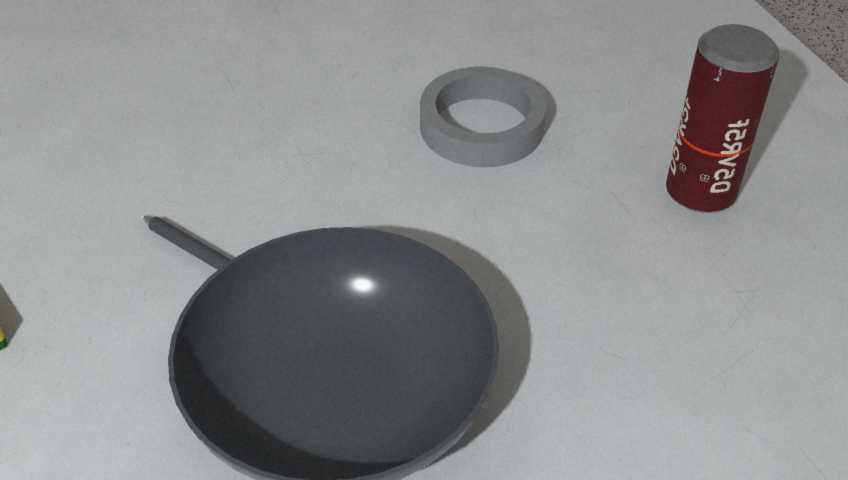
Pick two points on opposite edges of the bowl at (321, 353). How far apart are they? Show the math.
Physical size: about 19.1 cm
Endpoints: (169, 353), (498, 353)
Size in pixels = 498 - 169 = 329 px
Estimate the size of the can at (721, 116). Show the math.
Physical size: about 13.8 cm
Endpoints: (698, 211), (744, 25)
Size in pixels = sqrt((744 - 698)^2 + (211 - 25)^2) = 192 px
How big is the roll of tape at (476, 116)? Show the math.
Physical size: about 9.8 cm
Endpoints: (420, 116), (545, 116)
Size in pixels = 545 - 420 = 125 px
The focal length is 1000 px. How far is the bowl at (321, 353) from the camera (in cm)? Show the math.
Depth = focal length * physical size / size in pixels = 1000 * 19.1 / 329 = 58.1 cm
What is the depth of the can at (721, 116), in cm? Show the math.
Depth = focal length * physical size / size in pixels = 1000 * 13.8 / 192 = 71.9 cm
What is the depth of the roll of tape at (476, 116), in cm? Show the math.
Depth = focal length * physical size / size in pixels = 1000 * 9.8 / 125 = 78.4 cm
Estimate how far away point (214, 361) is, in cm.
61.6
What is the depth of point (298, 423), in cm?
60.6
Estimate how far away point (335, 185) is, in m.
0.765
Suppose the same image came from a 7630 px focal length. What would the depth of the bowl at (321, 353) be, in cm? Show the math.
Depth = focal length * physical size / size in pixels = 7630 * 19.1 / 329 = 443.0 cm
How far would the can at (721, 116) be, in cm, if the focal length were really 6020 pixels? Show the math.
Depth = focal length * physical size / size in pixels = 6020 * 13.8 / 192 = 432.7 cm
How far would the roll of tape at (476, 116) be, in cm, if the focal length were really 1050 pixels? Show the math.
Depth = focal length * physical size / size in pixels = 1050 * 9.8 / 125 = 82.3 cm
